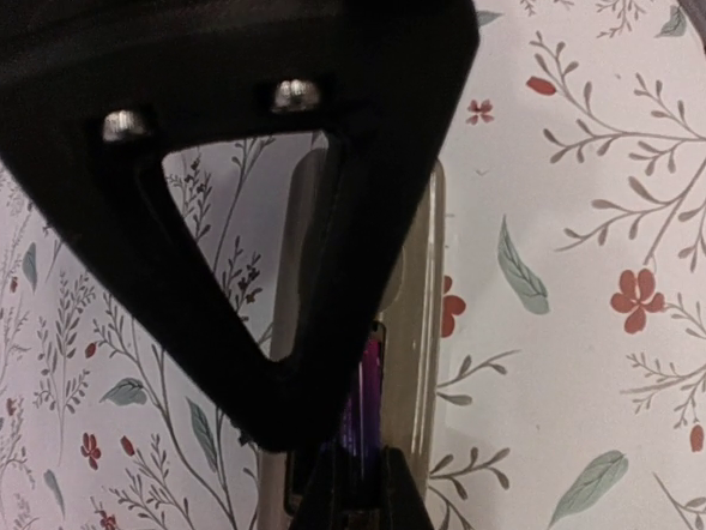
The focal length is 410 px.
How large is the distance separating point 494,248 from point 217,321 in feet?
0.289

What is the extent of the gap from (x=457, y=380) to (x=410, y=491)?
4.7 cm

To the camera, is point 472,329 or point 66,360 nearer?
point 472,329

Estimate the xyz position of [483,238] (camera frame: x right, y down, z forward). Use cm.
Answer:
(4.0, -0.8, 12.1)

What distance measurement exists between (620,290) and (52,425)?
25.7 cm

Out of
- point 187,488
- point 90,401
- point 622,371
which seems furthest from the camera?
point 90,401

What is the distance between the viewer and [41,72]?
3.3 cm

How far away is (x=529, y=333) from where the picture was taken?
0.111 m

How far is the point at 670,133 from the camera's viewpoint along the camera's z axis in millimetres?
107

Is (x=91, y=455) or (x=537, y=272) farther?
(x=91, y=455)

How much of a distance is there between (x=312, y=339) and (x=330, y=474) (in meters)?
0.037

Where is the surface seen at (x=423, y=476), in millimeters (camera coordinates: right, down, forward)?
(20, 60, 104)

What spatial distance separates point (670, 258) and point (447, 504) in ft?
0.333

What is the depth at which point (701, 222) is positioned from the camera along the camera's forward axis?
0.323 ft

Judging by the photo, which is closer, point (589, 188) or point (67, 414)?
point (589, 188)

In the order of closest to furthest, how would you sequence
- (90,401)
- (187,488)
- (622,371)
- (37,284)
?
1. (622,371)
2. (187,488)
3. (90,401)
4. (37,284)

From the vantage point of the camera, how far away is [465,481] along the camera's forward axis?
10.6 centimetres

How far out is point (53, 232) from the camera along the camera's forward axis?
19.5 cm

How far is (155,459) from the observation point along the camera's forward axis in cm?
14.0

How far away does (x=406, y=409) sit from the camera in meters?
0.098

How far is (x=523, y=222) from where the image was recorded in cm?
11.8

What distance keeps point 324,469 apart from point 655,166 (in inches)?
5.27

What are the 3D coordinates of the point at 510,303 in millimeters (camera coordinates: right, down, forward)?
(46, 12, 114)
